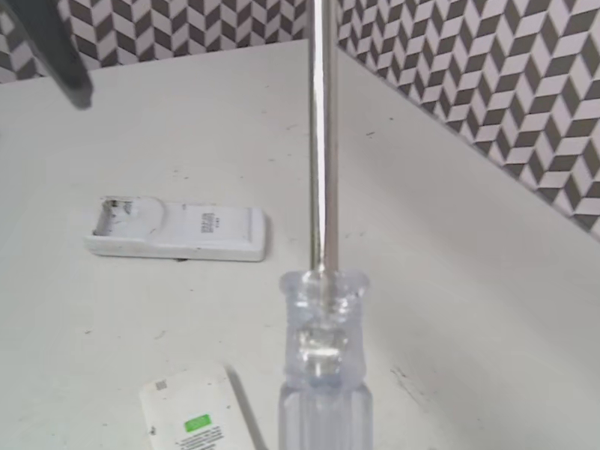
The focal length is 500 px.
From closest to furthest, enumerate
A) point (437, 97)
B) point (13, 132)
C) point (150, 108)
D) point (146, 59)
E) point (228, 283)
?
point (228, 283)
point (13, 132)
point (150, 108)
point (437, 97)
point (146, 59)

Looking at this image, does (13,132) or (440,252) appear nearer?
(440,252)

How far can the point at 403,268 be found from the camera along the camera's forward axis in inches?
17.42

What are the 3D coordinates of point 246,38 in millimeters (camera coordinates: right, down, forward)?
(-79, -267, 813)

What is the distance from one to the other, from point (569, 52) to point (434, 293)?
0.939ft

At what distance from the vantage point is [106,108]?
0.581 metres

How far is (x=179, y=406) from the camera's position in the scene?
1.022 ft

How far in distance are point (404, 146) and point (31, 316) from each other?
0.434 metres

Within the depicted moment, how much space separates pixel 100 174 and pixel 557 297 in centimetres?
43.5

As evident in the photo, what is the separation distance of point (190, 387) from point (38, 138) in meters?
0.330

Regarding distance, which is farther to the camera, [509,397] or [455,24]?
[455,24]

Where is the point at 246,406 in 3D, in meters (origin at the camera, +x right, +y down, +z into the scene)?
(-0.034, 0.114, 0.320)

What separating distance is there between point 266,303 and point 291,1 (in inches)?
22.69

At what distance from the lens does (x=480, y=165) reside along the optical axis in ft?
1.946

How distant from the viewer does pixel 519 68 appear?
0.568 meters

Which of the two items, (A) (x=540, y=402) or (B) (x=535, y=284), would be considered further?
(B) (x=535, y=284)

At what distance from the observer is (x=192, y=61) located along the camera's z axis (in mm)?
695

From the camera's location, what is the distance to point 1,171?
47.8cm

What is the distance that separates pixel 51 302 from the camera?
369 millimetres

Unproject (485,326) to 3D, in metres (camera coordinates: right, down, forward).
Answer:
(0.152, 0.079, 0.399)

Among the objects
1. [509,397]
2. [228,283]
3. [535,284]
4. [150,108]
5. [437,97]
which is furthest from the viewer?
[437,97]

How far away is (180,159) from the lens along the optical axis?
525mm

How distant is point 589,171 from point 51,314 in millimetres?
520
